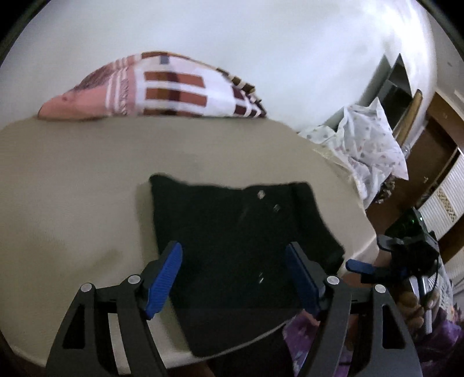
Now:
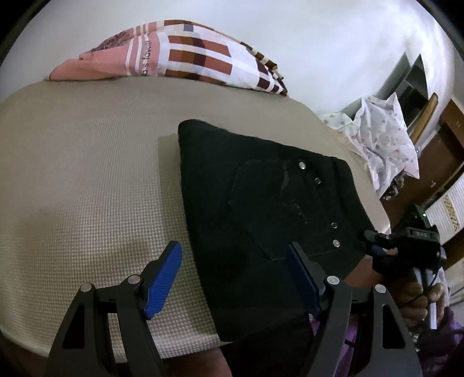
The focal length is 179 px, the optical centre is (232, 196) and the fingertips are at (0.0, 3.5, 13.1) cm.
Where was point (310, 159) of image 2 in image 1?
[270, 189]
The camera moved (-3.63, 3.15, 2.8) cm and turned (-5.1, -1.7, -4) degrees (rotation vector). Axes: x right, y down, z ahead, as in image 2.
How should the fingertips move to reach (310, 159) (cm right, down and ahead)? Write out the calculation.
Match in image 1: (270, 189)
Lens distortion: too large to triangulate
Estimated depth ≈ 23.3 cm
Right of the camera ≈ 11.2 cm
Down from the camera ≈ -5.3 cm
Offset = (right, down, depth) - fingertips = (11.2, -5.3, 23.3) - (0.0, 3.5, 13.1) = (11.2, -8.8, 10.2) cm
Would the fingertips close on that exact spot? no
